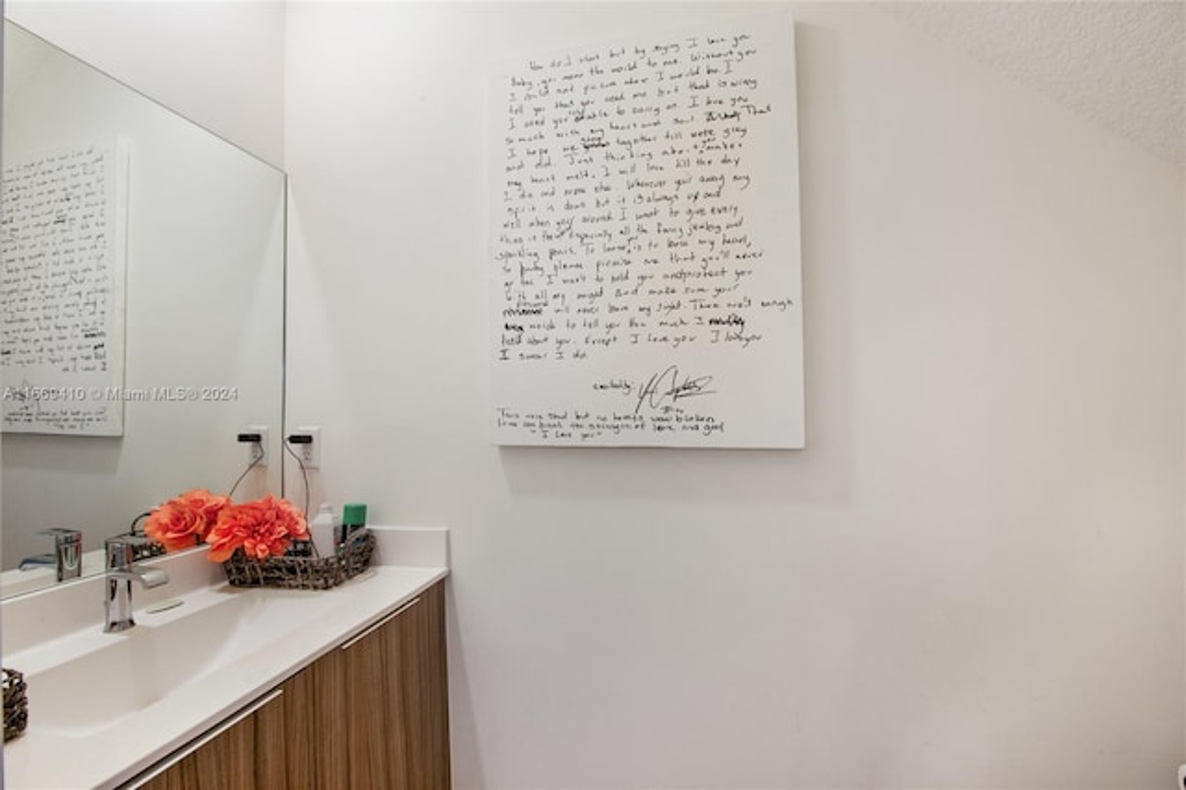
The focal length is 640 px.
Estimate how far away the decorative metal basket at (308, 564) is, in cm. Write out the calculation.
Edges: (227, 579), (375, 553)
Real size ≈ 37.6 cm
Size in the image = sqrt((375 - 227)^2 + (579 - 553)^2) = 150 px
Distance = focal length * real size / size in the image = 640 * 37.6 / 150 = 160.4 cm
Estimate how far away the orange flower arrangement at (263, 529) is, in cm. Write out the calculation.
Edges: (205, 542), (307, 522)
Real size ≈ 25.1 cm
Size in the image = sqrt((307 - 205)^2 + (542 - 522)^2) = 104 px
Distance = focal length * real size / size in the image = 640 * 25.1 / 104 = 154.5 cm
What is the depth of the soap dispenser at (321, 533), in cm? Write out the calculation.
Edges: (323, 503), (323, 558)
Real size ≈ 14.2 cm
Size in the image = 558 - 503 = 55 px
Distance = focal length * real size / size in the image = 640 * 14.2 / 55 = 165.2 cm
